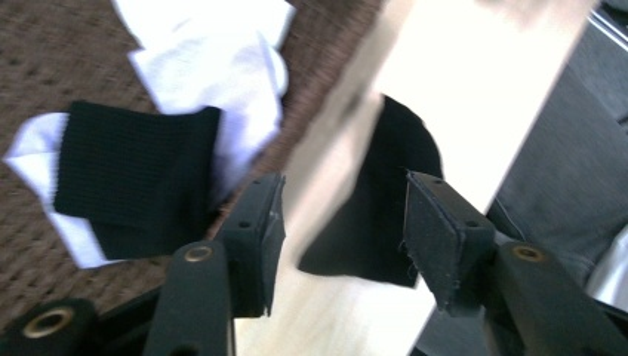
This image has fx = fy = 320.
Question: what is distance of the black sock seen at (134,174) to the camera
Reply in plain English.
Answer: Looks like 19.7 cm.

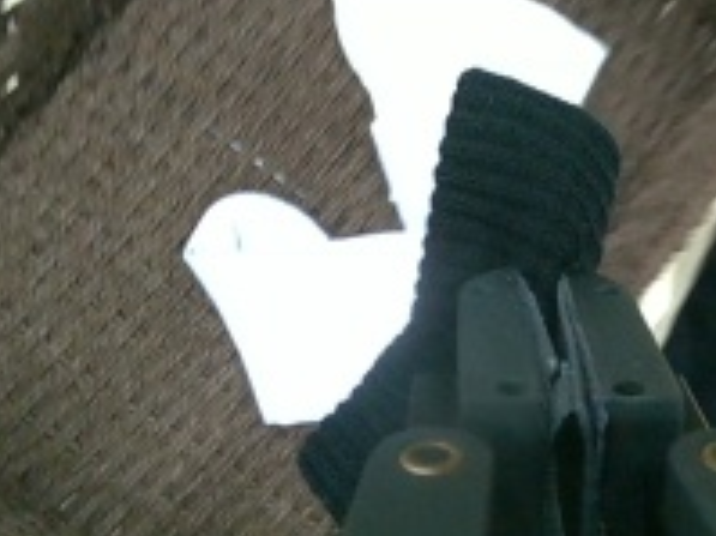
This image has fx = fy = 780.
Question: what is distance of the spot at (483,375) to the camera
Reply in plain English.
Answer: Looks like 8.3 cm.

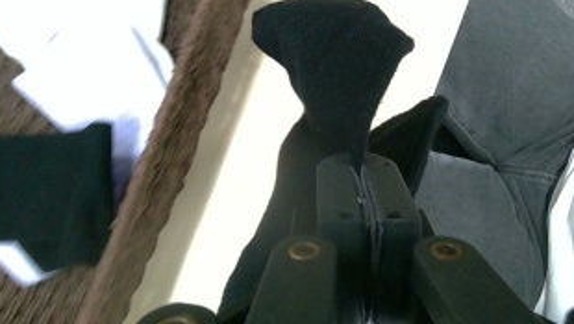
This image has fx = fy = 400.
Question: what is distance of the black-and-white sock seen at (37,193) to the camera
Reply in plain English.
Answer: Looks like 27.5 cm.

